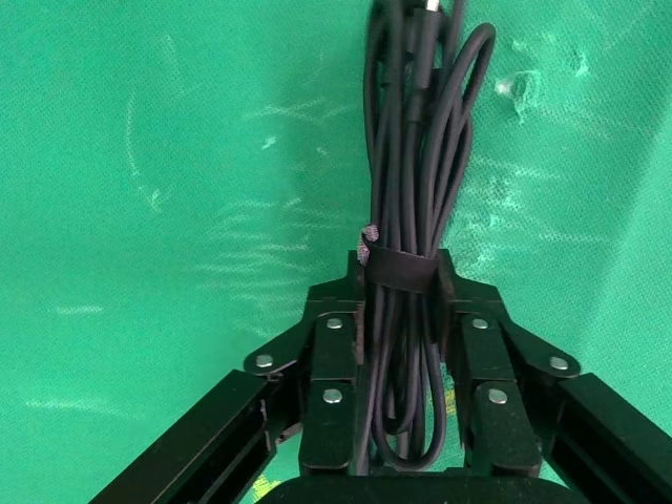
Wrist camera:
3D distance between point (103, 310) and point (528, 328) - 15.7 centimeters.
3D distance between point (314, 334) and point (294, 95) - 8.1 centimeters.
3D distance between point (23, 299) and point (520, 27) - 20.1 centimeters.
which farther point (103, 310) or point (520, 27) - Point (103, 310).
